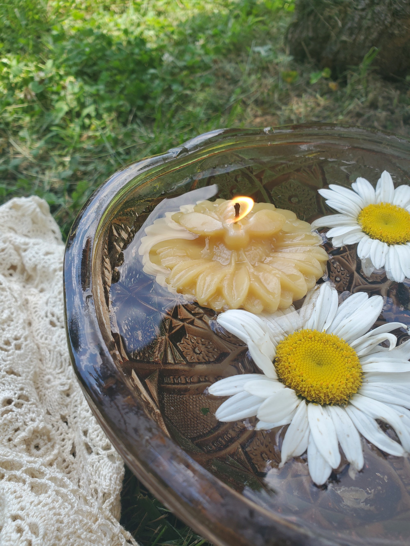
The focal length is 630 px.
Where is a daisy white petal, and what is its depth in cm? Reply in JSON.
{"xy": [251, 337], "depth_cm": 17.1}
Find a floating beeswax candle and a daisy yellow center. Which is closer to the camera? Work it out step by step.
Floating beeswax candle: at (234, 254), depth ≈ 19.6 cm
Daisy yellow center: at (319, 366), depth ≈ 17.0 cm
Comparison: 17.0 < 19.6
Closer: daisy yellow center
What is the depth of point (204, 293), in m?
0.189
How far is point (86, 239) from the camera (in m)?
0.197
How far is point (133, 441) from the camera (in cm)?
15.7
